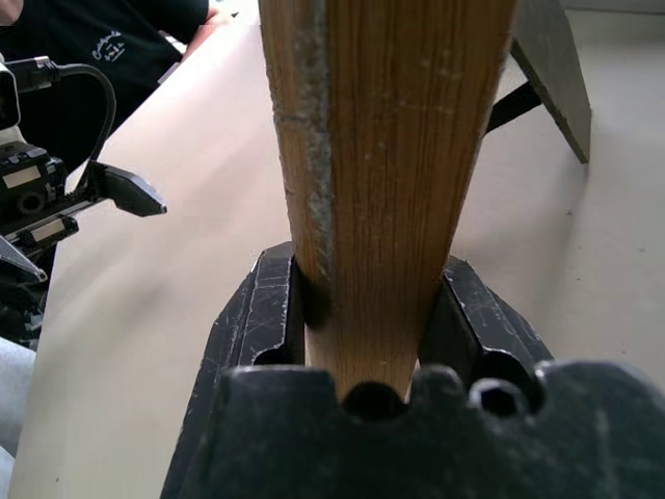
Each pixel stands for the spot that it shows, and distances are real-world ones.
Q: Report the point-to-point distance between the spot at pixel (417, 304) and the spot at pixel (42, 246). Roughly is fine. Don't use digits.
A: Twenty-five centimetres
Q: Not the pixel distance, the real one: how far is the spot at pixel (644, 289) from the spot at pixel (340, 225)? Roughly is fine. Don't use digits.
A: Eleven centimetres
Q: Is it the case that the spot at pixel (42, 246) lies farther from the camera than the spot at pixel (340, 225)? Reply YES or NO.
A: YES
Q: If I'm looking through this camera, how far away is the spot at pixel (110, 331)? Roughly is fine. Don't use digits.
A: Twenty-nine centimetres
